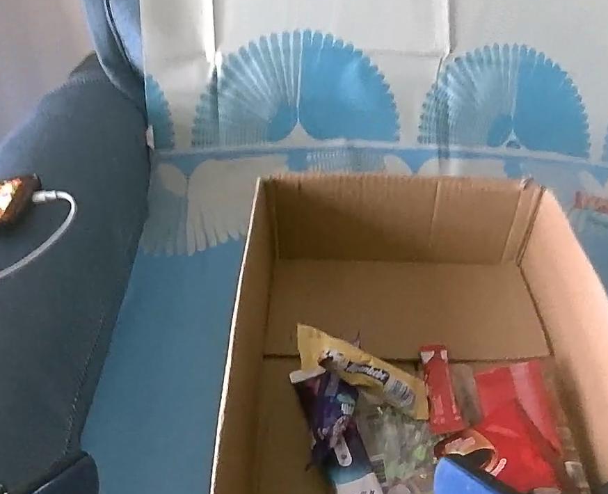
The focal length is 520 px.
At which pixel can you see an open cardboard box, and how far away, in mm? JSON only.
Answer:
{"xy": [396, 222], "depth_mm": 514}

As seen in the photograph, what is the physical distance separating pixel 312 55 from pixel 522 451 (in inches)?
21.24

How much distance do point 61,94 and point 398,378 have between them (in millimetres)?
585

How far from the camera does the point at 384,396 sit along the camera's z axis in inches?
14.99

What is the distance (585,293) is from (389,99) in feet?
1.282

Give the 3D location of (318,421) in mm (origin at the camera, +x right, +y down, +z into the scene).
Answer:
(12, 126, 363)

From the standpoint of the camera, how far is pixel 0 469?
28.8 cm

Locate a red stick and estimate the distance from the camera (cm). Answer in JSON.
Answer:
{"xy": [444, 396], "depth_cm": 38.6}

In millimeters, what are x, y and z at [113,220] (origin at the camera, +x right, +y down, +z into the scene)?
(-209, -34, 547)

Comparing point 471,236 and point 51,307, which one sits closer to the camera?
point 51,307

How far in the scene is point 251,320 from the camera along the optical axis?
401 millimetres

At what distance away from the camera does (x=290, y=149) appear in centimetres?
69.2

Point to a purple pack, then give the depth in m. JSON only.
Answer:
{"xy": [330, 417], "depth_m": 0.358}

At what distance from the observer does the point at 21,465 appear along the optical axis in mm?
310

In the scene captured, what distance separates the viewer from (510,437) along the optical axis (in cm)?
33.8

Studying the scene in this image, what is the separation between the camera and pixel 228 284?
1.836ft

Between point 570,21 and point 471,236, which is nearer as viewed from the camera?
point 471,236

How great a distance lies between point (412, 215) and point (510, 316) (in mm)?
138

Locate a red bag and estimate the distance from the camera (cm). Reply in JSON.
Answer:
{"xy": [514, 424], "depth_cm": 34.7}

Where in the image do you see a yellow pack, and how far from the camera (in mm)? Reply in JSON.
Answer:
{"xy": [361, 376], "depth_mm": 373}

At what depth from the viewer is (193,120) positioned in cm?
67.8

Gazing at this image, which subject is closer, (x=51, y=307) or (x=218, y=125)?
(x=51, y=307)
